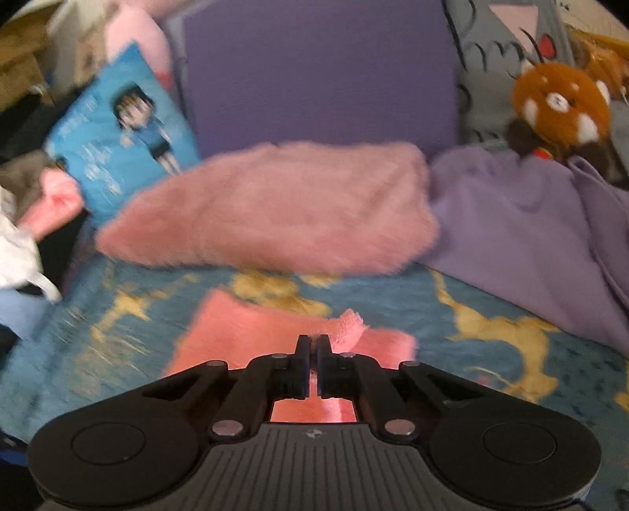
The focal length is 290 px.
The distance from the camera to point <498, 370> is eighteen centimetres.
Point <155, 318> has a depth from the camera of thirty centimetres.
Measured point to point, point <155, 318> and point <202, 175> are twenty-two centimetres apart.
